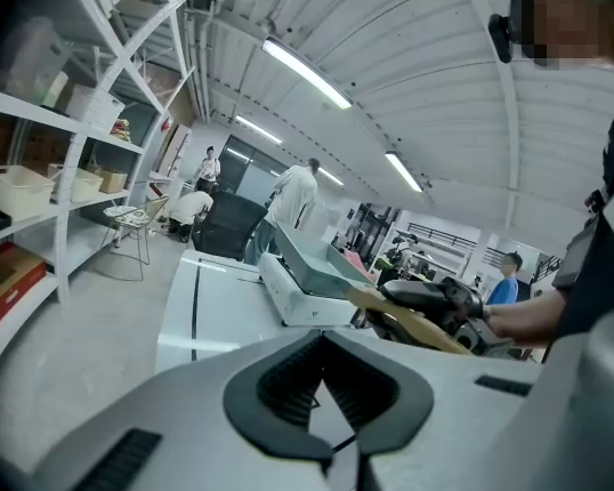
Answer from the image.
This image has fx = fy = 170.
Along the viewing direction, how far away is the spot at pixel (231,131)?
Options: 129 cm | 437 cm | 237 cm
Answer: 437 cm
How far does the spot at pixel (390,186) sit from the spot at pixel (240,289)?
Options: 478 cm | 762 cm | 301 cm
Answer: 478 cm
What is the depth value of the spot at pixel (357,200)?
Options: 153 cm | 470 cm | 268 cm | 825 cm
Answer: 470 cm
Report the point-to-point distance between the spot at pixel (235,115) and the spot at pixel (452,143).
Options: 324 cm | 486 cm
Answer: 486 cm
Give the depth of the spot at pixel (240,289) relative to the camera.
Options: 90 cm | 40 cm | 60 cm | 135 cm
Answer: 40 cm
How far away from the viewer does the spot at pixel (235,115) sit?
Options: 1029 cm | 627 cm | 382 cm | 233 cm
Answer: 382 cm
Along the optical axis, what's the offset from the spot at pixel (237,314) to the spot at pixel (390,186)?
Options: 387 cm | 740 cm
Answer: 387 cm
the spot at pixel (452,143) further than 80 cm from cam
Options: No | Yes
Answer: Yes
